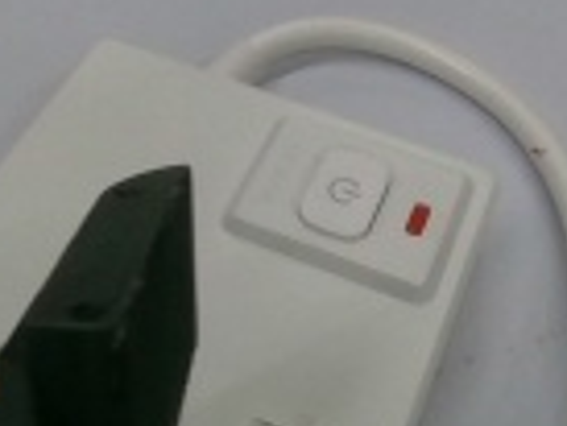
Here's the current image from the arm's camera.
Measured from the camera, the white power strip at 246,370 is 0.14 m away.
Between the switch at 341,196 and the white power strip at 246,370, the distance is 0.04 m.
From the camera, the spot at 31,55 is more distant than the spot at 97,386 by 0.14 m.
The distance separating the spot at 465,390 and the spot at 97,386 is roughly 0.11 m.
